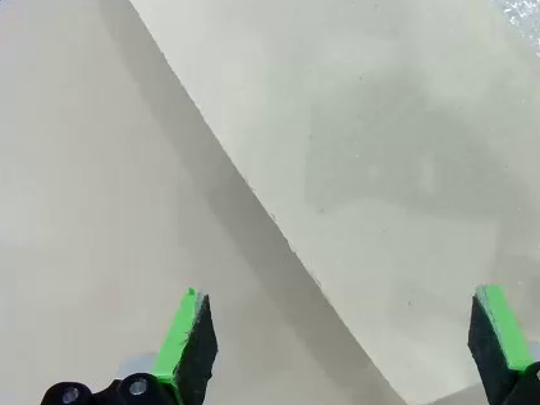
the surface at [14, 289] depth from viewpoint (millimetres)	298
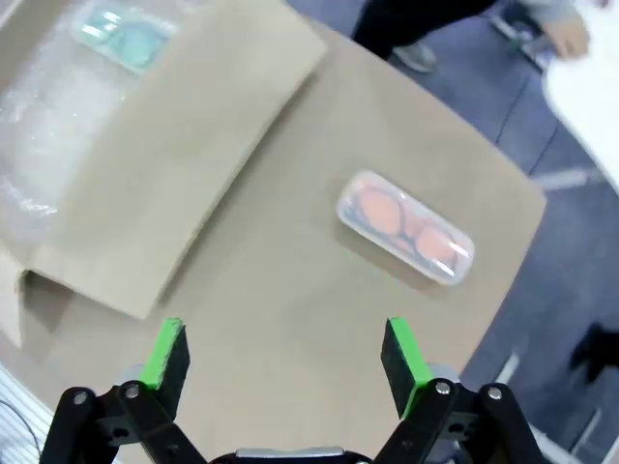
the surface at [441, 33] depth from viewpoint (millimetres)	1338
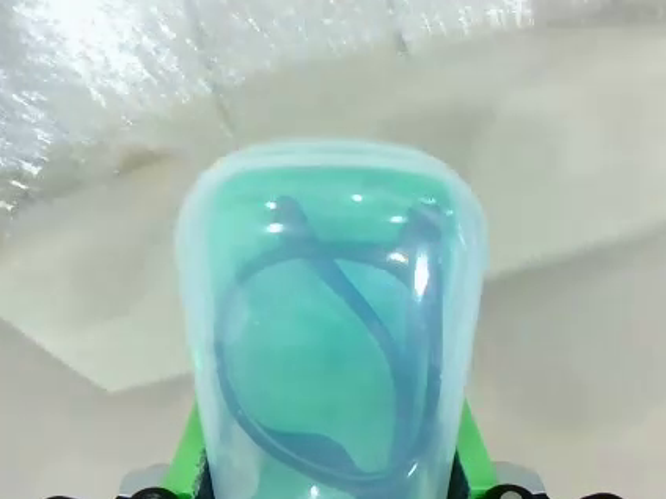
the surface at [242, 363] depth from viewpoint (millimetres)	111
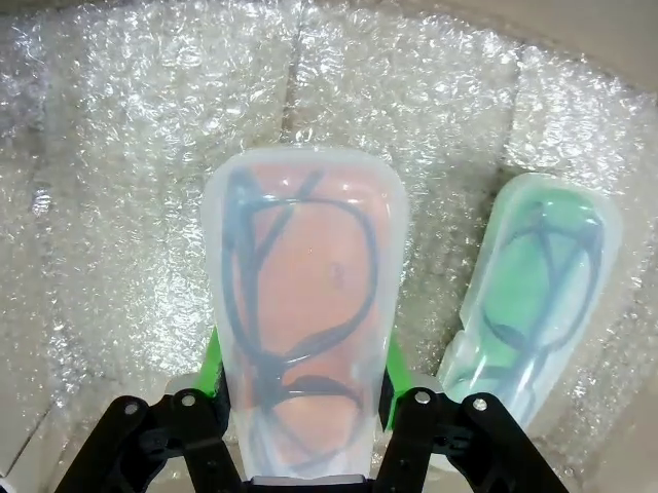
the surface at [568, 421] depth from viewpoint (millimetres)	195
